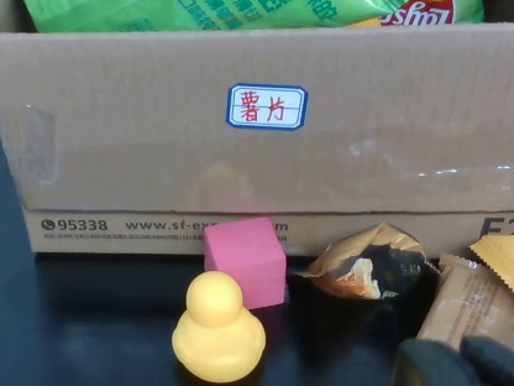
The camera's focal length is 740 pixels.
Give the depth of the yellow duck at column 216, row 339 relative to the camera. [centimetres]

36.4 centimetres

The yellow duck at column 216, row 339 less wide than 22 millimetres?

No

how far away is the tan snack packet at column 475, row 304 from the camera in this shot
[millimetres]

372 millimetres

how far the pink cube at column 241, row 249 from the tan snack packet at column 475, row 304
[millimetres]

118 millimetres

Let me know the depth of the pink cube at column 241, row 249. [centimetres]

39.2 centimetres

